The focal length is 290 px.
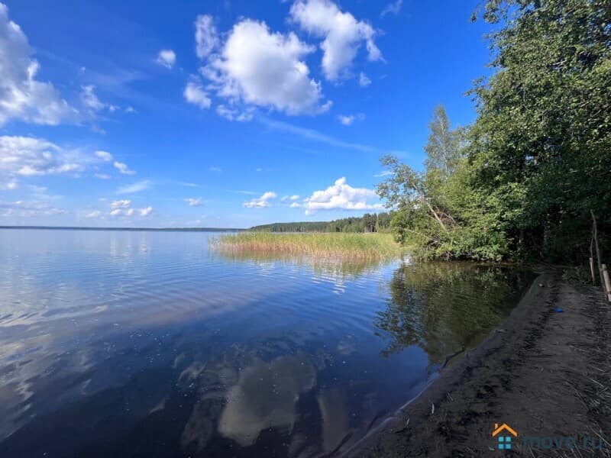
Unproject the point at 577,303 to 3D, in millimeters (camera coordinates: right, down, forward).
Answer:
(6910, 1890, 7289)

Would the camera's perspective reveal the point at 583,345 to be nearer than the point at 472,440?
No

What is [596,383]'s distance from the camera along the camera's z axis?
3.30m

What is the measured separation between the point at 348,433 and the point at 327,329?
330cm

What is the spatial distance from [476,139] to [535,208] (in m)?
5.36

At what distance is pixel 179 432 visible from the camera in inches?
120

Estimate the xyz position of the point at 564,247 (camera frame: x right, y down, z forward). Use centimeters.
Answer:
(1318, 95, 1459)

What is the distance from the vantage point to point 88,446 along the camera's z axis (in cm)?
287

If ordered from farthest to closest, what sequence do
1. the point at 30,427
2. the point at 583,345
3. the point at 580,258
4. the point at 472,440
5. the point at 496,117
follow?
1. the point at 580,258
2. the point at 496,117
3. the point at 583,345
4. the point at 30,427
5. the point at 472,440

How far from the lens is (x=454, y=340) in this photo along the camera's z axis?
18.6 feet

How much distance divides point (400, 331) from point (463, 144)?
25039 mm

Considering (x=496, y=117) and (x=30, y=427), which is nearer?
(x=30, y=427)

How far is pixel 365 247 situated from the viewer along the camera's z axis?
2223cm

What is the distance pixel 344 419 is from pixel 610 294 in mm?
8120

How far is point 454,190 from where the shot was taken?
1909cm

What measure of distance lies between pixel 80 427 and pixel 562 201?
14.9 meters

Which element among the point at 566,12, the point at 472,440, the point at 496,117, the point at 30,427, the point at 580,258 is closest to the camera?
the point at 472,440

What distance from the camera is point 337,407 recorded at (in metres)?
3.51

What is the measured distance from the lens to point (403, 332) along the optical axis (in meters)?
6.15

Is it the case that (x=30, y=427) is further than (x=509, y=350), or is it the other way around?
(x=509, y=350)

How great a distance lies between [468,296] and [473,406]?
7.25 metres

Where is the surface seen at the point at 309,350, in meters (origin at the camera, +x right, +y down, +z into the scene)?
(0.08, 2.21, 5.21)

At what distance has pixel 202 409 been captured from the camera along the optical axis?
3430 millimetres
